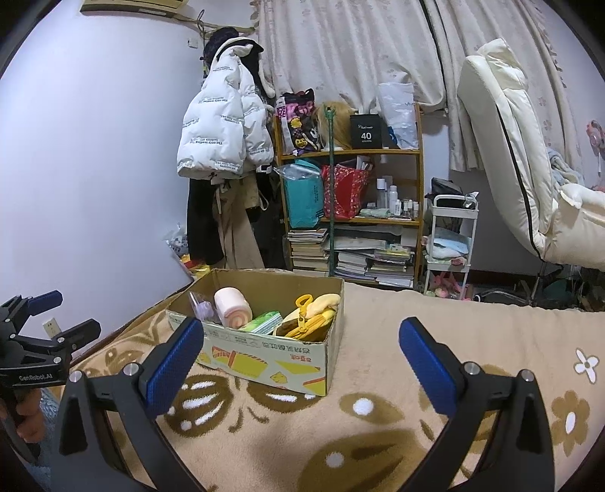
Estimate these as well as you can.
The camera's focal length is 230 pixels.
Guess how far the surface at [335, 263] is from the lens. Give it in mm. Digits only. 1194
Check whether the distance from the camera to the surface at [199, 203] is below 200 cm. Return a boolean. True
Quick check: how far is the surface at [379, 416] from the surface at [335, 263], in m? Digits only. 0.975
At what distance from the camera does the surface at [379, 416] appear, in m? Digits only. 0.233
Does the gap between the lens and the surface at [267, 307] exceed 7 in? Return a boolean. True
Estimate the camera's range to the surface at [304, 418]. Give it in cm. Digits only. 24.7
